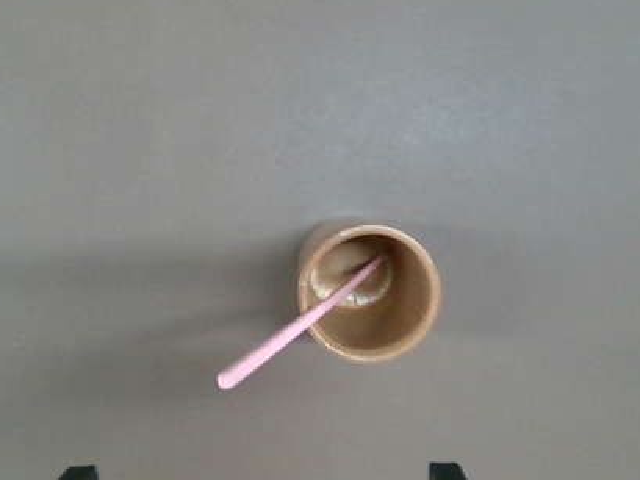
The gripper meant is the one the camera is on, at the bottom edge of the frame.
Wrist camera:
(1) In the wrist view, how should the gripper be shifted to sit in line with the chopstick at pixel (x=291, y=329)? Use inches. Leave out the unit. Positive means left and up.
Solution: [-0.2, 0.2]
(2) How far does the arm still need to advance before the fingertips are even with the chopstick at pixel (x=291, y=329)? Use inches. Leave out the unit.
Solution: 6.0
